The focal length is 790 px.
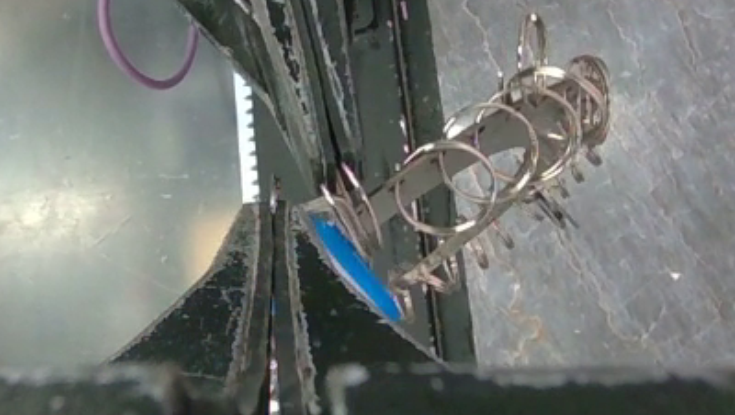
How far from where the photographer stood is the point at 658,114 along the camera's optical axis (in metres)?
0.516

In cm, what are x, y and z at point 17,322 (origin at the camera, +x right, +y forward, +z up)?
(-28.5, 62.9, -9.4)

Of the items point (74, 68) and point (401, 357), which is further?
point (74, 68)

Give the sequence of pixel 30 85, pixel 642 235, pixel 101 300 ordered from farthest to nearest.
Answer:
pixel 30 85 → pixel 101 300 → pixel 642 235

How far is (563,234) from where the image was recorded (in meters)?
0.523

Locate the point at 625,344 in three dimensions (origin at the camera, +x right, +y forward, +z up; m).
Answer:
(0.153, 0.505, -0.081)

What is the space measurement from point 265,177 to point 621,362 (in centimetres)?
26.6

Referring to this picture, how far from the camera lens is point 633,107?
0.521m

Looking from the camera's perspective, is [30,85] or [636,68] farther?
[30,85]

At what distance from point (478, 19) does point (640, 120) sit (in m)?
0.127

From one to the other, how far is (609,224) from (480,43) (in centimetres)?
14.9

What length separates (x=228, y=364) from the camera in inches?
3.07

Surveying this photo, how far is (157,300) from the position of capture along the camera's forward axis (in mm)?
596

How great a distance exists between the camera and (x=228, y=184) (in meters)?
0.591

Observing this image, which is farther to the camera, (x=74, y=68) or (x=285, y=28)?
(x=74, y=68)

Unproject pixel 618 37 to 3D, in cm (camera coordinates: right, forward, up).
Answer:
(16.3, 52.8, 11.2)

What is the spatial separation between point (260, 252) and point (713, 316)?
1.446ft

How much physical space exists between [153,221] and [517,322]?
0.279m

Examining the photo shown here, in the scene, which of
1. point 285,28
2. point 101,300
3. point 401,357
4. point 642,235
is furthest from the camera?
point 101,300

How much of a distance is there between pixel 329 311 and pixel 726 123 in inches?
18.53

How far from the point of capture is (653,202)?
51.1 cm

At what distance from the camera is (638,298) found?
507mm

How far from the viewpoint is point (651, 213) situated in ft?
1.673
